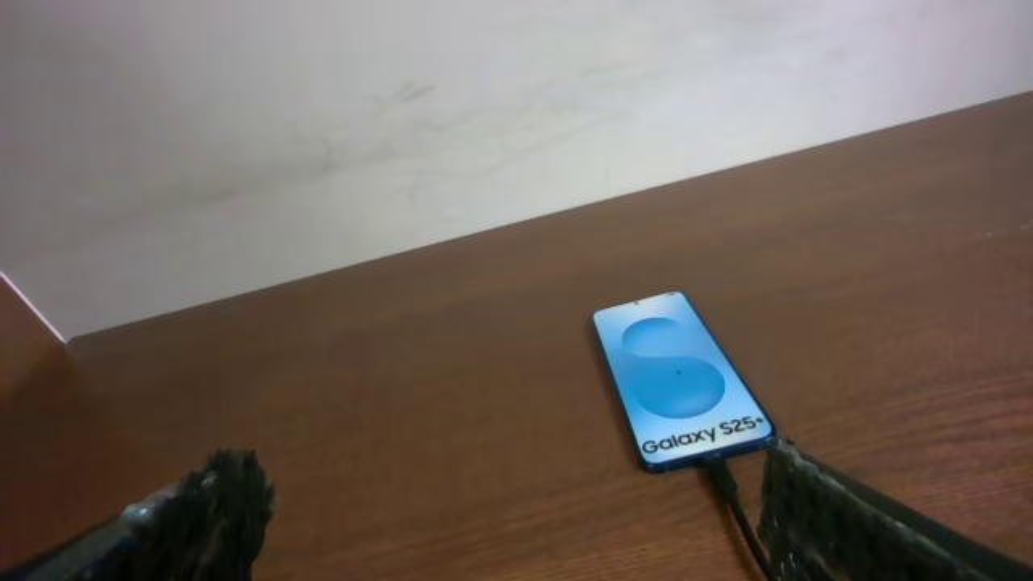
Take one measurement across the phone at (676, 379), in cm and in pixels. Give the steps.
Actual size ~ 7.4 cm
Endpoints: (619, 399), (728, 362)
Size in pixels = sqrt((728 - 619)**2 + (399 - 362)**2) = 115 px
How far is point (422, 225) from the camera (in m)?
0.622
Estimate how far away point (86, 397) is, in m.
0.519
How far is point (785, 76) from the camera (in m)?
0.569
